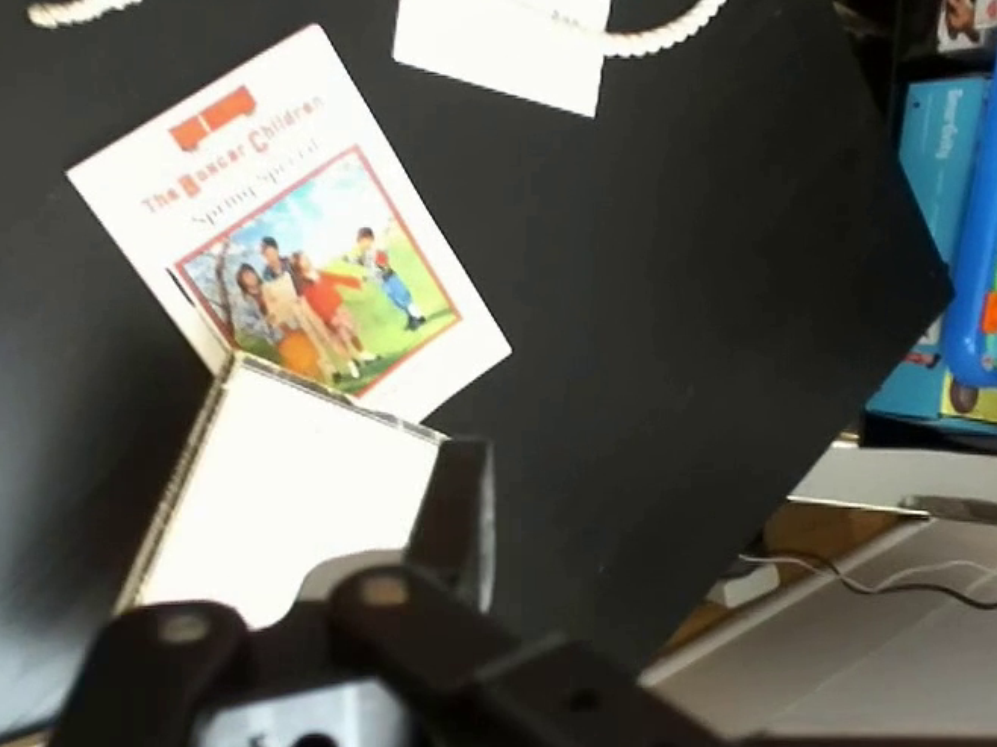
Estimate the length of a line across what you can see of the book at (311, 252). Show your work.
True size ≈ 13.7 cm
Opposite edges: (180, 331), (416, 191)
Size in pixels = sqrt((416 - 180)^2 + (331 - 191)^2) = 274 px
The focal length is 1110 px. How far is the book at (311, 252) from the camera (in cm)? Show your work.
Depth = focal length * true size / size in pixels = 1110 * 13.7 / 274 = 55.5 cm
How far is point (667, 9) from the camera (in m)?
0.665
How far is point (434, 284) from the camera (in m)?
0.583
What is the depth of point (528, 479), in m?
0.643
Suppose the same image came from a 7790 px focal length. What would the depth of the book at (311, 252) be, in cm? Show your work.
Depth = focal length * true size / size in pixels = 7790 * 13.7 / 274 = 389.5 cm
